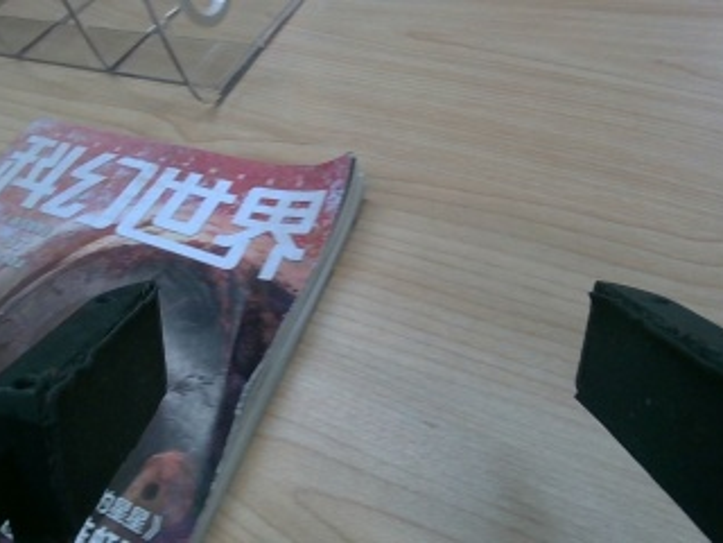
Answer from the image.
Looking at this photo, what's the depth of the cover located at (x=107, y=261) (centimeters)? A rough figure will do. If something is missing from the image, reply "NOT_FOUND". 19 cm
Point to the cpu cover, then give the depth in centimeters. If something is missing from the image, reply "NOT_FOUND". NOT_FOUND
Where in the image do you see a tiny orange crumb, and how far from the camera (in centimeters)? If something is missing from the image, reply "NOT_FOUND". NOT_FOUND
between pixel (x=712, y=197) and pixel (x=425, y=473) which is further from camera Pixel (x=712, y=197)
